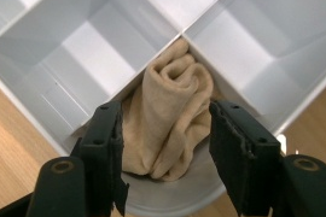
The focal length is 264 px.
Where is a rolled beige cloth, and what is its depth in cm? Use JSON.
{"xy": [169, 115], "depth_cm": 12.6}
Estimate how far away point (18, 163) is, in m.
0.181
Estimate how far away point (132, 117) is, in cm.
14.8
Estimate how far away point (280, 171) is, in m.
0.066
